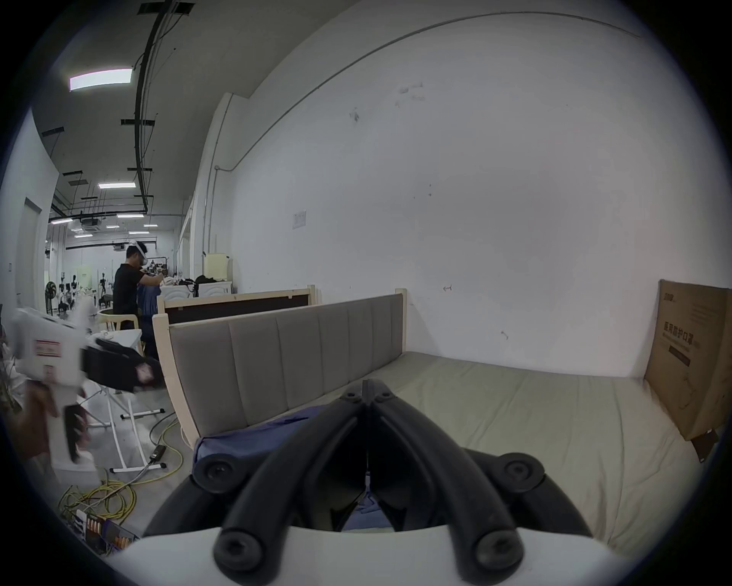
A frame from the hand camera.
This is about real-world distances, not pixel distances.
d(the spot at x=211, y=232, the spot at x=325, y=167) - 3.10 m.
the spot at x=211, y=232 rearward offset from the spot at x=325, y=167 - 1.70 m.
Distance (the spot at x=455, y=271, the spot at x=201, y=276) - 3.68 m.
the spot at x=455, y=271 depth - 1.09 m.
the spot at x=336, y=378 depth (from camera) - 0.83 m.
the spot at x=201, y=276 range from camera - 2.91 m.
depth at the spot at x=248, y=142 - 2.81 m.
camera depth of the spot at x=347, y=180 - 1.52 m.
